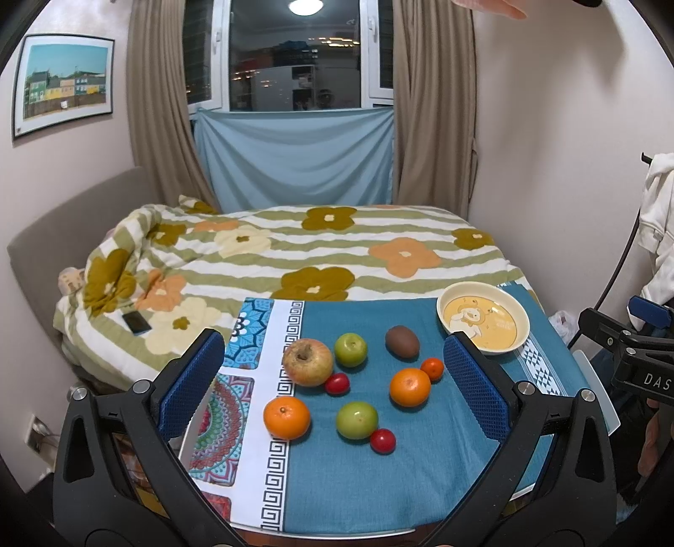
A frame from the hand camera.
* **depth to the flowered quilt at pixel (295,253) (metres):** 1.07
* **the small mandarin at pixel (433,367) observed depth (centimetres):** 34
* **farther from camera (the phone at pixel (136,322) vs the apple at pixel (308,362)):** phone
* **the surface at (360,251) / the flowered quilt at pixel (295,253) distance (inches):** 10
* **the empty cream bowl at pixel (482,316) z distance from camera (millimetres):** 456
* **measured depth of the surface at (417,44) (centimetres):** 103
